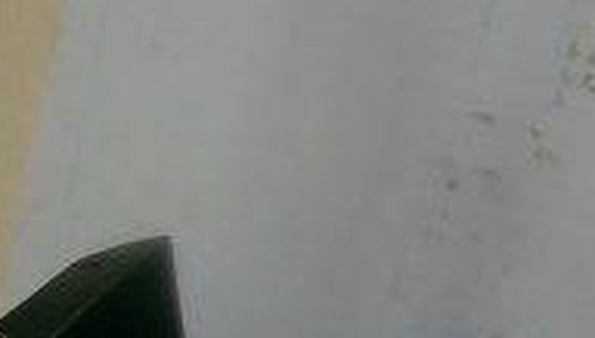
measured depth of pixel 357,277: 0.303m
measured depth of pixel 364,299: 0.301m
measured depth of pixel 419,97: 0.296m
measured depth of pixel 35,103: 0.391m
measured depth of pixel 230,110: 0.329m
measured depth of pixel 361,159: 0.305m
